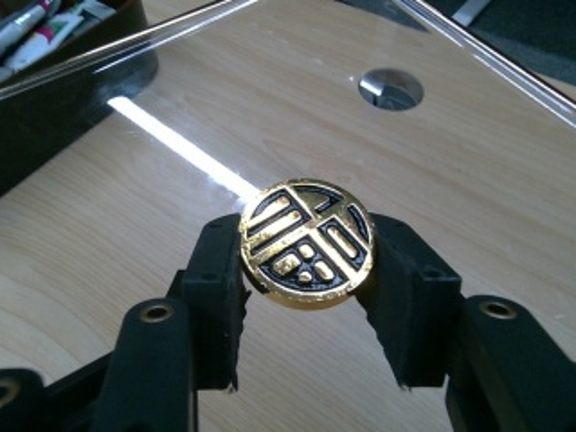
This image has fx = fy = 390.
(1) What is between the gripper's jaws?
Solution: A round gold-and-black object with a raised pattern is between the jaws.
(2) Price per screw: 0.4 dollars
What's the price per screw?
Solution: Each screw costs 0.4 dollars.
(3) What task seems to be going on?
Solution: The gripper seems to be grasping or holding a round metal object above a table.
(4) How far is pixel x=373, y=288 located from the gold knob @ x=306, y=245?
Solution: 1.8 centimetres
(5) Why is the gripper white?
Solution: The gripper isn't white; it's black.
